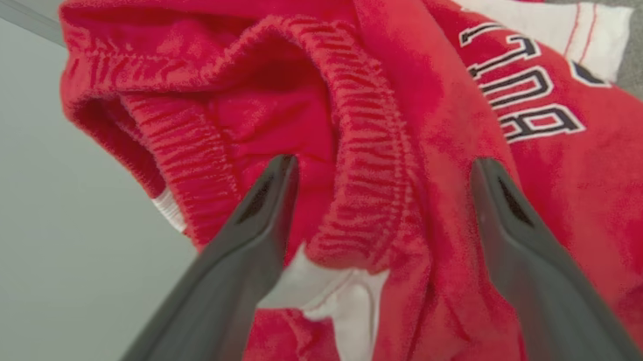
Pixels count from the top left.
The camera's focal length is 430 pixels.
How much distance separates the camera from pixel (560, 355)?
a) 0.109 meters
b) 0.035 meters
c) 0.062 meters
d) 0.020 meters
c) 0.062 meters

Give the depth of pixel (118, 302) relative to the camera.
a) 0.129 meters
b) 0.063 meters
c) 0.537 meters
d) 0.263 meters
c) 0.537 meters

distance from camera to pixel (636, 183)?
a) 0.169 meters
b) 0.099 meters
b) 0.099 meters

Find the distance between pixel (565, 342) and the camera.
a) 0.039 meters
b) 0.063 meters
b) 0.063 meters

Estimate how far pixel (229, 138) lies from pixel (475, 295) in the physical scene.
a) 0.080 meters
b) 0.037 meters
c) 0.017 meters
a) 0.080 meters

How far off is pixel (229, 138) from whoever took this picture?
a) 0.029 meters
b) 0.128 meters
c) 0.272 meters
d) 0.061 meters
b) 0.128 meters

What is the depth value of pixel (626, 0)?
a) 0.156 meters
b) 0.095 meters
a) 0.156 meters

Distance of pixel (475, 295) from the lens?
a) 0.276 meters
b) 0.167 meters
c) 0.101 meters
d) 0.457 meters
c) 0.101 meters

